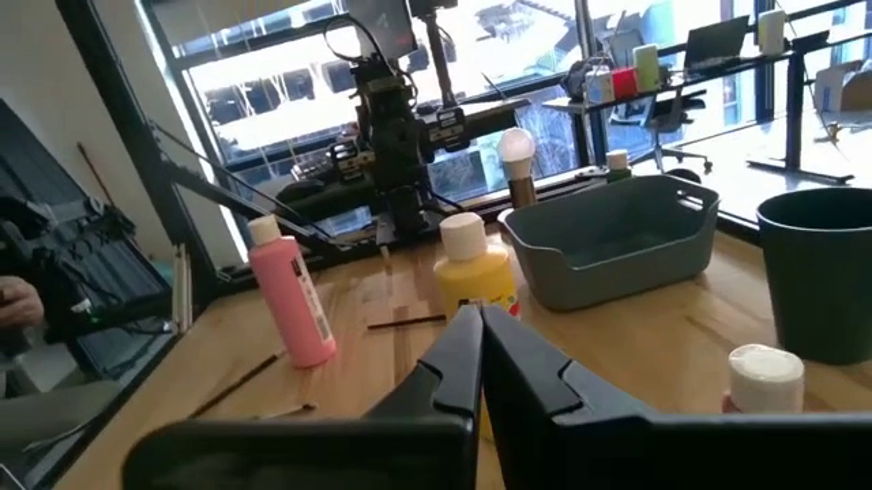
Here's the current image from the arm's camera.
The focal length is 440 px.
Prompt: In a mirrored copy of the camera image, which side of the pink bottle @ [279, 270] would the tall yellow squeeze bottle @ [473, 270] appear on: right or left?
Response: left

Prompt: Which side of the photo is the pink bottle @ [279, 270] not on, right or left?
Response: right

